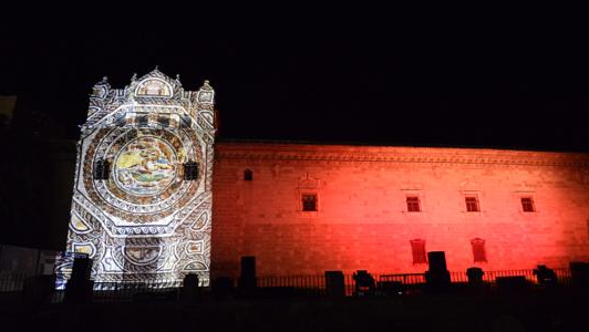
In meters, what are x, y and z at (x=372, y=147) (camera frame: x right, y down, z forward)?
(4.20, -0.98, 22.56)

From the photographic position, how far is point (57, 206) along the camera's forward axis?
21810 mm

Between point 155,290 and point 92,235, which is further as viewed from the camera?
point 92,235

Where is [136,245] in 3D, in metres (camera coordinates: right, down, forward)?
(-7.10, 3.56, 18.68)

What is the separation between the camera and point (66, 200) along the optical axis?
21817 mm

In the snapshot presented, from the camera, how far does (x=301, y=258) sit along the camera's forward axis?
20.8m

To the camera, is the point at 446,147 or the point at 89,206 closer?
the point at 89,206

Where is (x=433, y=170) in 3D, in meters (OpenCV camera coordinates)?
(7.66, 0.27, 23.18)

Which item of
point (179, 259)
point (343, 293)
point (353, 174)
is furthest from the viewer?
point (353, 174)

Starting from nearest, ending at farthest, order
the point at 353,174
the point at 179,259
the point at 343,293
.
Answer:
the point at 343,293 < the point at 179,259 < the point at 353,174

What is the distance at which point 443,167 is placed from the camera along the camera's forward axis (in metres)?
23.4

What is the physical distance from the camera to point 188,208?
19.4 metres

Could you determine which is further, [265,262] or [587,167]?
[587,167]

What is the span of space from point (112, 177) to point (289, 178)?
8.65m

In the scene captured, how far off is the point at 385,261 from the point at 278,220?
5.86 m

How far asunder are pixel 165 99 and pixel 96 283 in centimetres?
906

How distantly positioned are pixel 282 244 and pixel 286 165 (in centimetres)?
409

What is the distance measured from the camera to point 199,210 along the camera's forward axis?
1940cm

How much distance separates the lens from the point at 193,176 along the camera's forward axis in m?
19.8

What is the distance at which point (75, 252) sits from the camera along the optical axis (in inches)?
716

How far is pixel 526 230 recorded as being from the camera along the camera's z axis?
75.5ft

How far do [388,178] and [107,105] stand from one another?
14929 mm

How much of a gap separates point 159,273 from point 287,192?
7.31m
